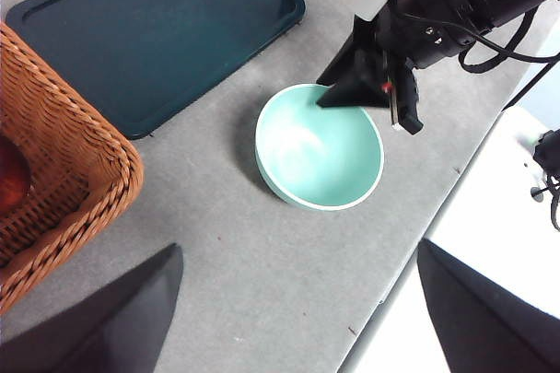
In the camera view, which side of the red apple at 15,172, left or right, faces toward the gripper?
right
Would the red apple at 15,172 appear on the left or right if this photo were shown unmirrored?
left
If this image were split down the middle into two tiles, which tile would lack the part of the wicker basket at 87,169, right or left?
right
